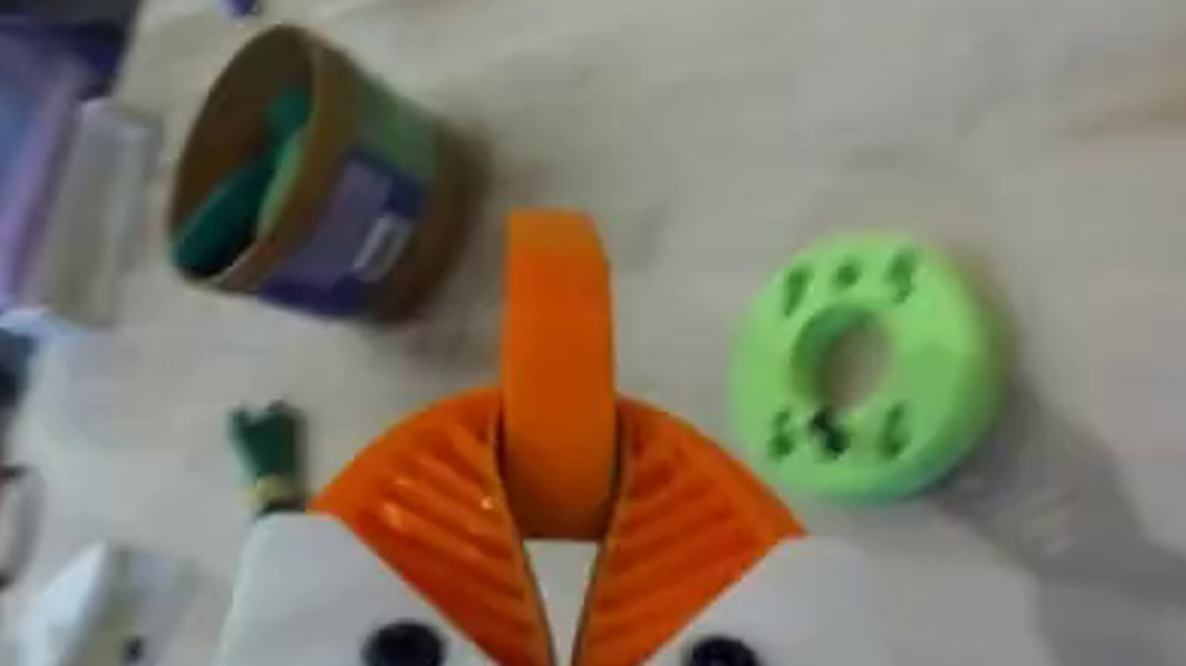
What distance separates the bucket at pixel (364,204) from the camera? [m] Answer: 0.508
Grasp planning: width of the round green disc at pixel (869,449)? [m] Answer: 0.086
